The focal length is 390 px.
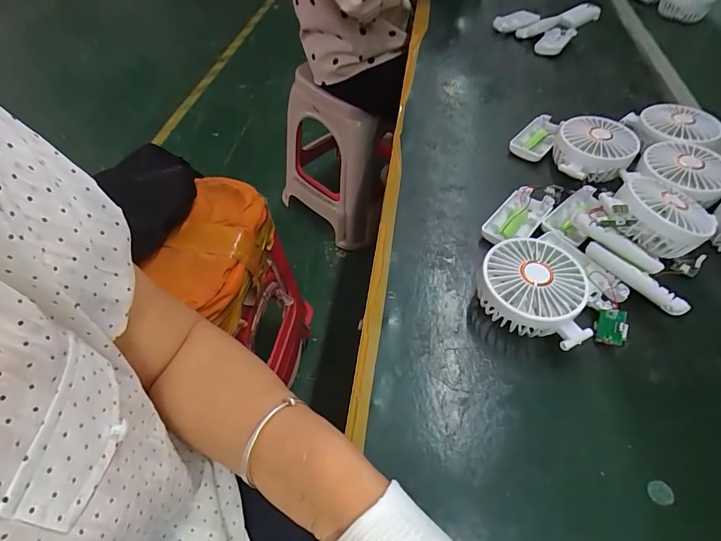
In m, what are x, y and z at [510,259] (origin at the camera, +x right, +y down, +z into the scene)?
(0.134, -0.009, 0.350)

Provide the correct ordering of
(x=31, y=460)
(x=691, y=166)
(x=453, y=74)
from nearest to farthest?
1. (x=31, y=460)
2. (x=691, y=166)
3. (x=453, y=74)

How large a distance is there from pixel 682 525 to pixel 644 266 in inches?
8.29

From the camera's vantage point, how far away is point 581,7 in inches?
30.09

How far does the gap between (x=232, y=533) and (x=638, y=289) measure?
0.41 metres

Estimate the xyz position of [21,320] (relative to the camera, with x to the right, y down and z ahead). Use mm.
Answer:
(-158, 23, 183)

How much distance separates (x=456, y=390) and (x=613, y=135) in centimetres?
36.7

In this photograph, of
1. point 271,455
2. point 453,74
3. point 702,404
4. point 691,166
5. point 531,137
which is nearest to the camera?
point 271,455

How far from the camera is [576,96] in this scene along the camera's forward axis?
595 mm

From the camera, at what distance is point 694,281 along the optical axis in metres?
0.39

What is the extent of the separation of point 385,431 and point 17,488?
0.727 feet

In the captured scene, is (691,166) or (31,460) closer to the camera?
(31,460)

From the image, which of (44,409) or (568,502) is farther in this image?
(568,502)

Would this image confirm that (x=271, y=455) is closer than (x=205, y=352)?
Yes

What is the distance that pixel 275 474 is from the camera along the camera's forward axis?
0.833ft

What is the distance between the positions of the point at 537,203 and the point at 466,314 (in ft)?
0.55

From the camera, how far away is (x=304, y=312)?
40.44 inches

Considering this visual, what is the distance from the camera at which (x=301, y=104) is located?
1091 millimetres

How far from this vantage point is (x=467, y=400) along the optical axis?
318mm

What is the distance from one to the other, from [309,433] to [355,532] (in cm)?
6.9

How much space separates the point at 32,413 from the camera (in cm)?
17.9

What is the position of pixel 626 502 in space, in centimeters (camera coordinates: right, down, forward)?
(18.7, 16.3, 27.5)

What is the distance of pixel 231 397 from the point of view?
0.29 metres
